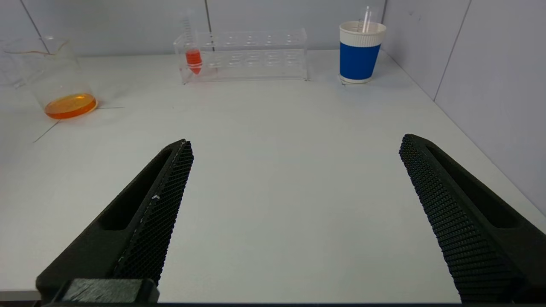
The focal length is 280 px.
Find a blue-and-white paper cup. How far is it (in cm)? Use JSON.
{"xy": [359, 44], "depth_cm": 45.1}
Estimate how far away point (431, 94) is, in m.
0.45
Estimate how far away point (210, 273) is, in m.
0.23
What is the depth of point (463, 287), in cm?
7.7
